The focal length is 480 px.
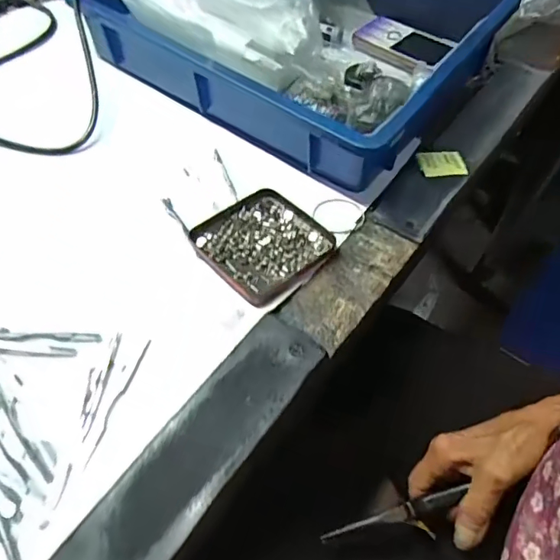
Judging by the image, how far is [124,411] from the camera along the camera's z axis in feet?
1.06

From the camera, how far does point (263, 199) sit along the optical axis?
1.474ft

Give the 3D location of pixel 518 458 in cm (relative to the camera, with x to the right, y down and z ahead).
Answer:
(16.3, 12.2, 33.0)

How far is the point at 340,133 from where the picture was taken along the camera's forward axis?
40.4 cm

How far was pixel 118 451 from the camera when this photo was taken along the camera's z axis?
0.30 metres

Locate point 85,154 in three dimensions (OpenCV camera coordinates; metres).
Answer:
(-0.206, -0.132, 0.505)

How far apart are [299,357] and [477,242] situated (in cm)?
122.9

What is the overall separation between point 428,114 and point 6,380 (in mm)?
519

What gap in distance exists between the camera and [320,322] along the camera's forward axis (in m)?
0.38

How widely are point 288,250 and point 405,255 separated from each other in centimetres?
10.3

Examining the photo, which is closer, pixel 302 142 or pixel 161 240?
pixel 161 240

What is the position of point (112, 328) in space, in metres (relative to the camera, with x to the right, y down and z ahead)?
(-0.129, 0.037, 0.365)

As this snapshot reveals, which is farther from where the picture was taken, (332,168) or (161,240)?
(332,168)

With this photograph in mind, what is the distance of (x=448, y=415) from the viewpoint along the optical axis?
1.801ft

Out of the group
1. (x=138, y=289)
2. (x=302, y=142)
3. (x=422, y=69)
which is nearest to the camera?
(x=138, y=289)

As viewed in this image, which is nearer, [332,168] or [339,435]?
[332,168]

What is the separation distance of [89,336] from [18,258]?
0.388ft

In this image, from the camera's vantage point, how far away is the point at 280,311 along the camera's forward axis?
377 millimetres

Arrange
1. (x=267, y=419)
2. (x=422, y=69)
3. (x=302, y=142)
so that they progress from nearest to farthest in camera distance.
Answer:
(x=267, y=419) → (x=302, y=142) → (x=422, y=69)

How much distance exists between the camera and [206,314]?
0.38 m

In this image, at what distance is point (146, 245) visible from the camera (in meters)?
0.42

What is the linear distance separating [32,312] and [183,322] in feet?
0.40

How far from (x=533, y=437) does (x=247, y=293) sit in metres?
0.23
